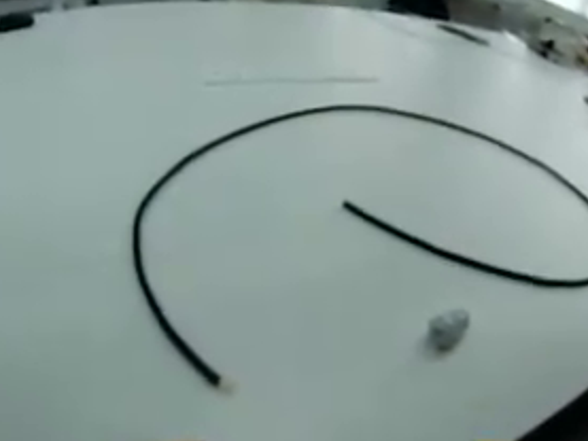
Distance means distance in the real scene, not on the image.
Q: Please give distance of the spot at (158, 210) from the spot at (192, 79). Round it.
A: 31 cm
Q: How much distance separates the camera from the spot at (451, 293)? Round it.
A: 34 cm
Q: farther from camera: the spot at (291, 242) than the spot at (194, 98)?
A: no
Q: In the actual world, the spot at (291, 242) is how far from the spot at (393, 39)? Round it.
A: 81 cm
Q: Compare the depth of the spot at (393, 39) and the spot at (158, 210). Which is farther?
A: the spot at (393, 39)
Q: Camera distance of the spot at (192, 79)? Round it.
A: 62 cm
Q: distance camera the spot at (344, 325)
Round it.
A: 30 cm
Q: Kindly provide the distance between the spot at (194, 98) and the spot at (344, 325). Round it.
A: 39 cm
